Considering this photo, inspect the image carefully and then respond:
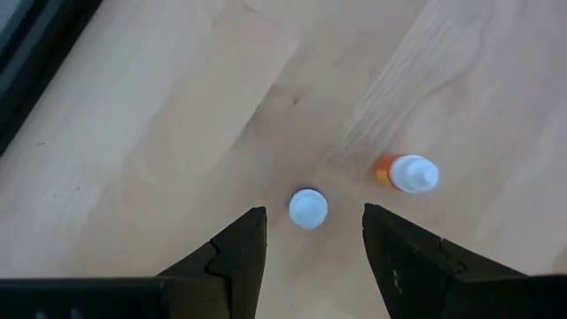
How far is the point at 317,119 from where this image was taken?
163 millimetres

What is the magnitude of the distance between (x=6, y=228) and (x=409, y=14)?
26.8cm

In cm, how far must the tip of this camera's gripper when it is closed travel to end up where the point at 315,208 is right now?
1.8

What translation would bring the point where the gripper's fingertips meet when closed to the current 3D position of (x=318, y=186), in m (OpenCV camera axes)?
(0.008, -0.005, 0.054)

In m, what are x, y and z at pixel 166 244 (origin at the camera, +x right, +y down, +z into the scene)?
(-0.070, 0.048, 0.168)

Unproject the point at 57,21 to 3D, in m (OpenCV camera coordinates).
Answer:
(-0.126, -0.077, 0.156)

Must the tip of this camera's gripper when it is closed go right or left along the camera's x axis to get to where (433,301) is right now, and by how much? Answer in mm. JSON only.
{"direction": "right", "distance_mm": 23}

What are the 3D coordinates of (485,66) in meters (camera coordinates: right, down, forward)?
(0.111, -0.053, 0.158)

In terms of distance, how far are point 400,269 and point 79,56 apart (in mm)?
201

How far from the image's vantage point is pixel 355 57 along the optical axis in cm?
16.1

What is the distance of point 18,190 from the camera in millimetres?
171

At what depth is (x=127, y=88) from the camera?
0.17 meters

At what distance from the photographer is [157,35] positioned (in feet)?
0.55

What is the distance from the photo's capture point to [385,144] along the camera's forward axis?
6.36 inches

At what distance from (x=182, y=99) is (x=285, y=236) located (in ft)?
0.33

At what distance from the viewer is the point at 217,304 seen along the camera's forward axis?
5.3cm

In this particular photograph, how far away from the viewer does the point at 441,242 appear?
0.07 meters

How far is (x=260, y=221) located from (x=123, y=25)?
0.501ft

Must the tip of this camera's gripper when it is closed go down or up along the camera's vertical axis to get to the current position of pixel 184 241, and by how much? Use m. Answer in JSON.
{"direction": "down", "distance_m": 0.027}

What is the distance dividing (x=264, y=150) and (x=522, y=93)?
0.480 feet

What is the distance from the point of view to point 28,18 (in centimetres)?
15.5

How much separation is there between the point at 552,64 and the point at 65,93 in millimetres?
278
